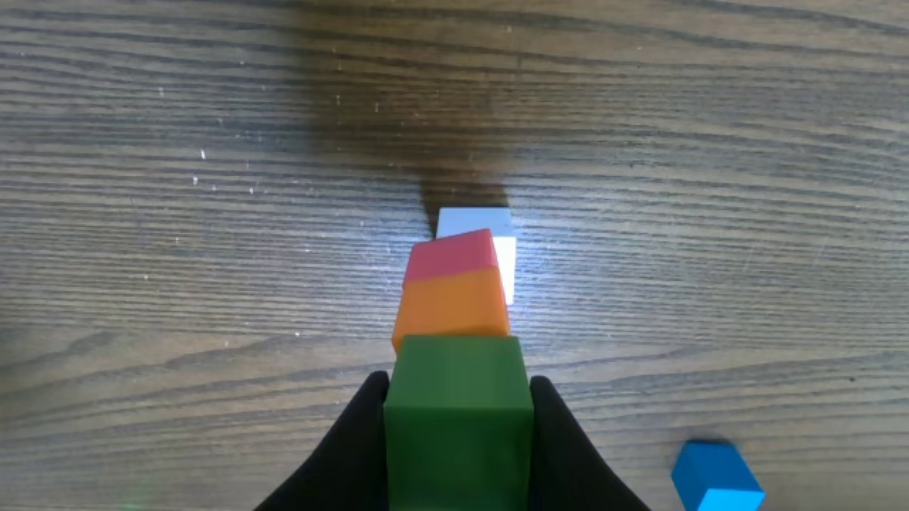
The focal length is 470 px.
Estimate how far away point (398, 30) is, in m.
0.146
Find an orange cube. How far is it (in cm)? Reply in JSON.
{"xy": [452, 305], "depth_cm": 11.3}
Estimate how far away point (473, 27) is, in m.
0.145
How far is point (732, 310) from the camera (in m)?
0.190
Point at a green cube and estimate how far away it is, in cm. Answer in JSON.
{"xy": [459, 405], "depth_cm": 8.2}
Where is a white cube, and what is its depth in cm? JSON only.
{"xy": [462, 220], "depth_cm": 16.7}
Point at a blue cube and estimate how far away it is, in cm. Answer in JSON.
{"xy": [717, 487], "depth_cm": 20.4}
